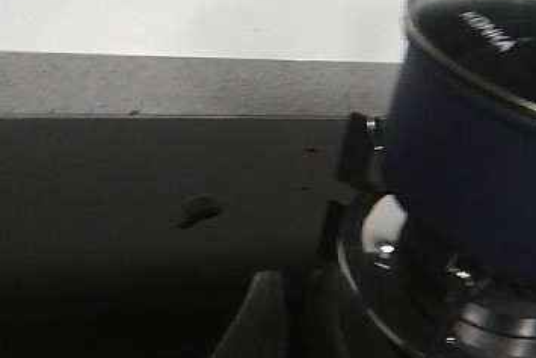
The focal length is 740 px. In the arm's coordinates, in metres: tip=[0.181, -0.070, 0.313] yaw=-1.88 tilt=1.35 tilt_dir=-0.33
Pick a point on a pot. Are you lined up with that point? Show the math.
Pot: at (529, 162)
Spot straight below the gripper: below the picture
Offset right in the picture ≈ 0.103 m
Offset up in the picture ≈ 0.161 m
Picture right, in the arm's axes = (cos(yaw), sin(yaw)) = (cos(-1.88), sin(-1.88)) = (-0.304, -0.953)
Picture up, in the arm's axes = (-sin(yaw), cos(yaw)) = (0.953, -0.304)
Move = offset right · picture right + offset up · picture up = 0.103 · (-0.304, -0.953) + 0.161 · (0.953, -0.304) = (0.122, -0.147) m
Goal = tip + move = (0.181, -0.070) + (0.122, -0.147) = (0.303, -0.217) m
Length of the move = √(0.122² + (-0.147)²) = 0.191 m
Lined up (within 0.02 m)? 0.191 ≥ 0.02, so no
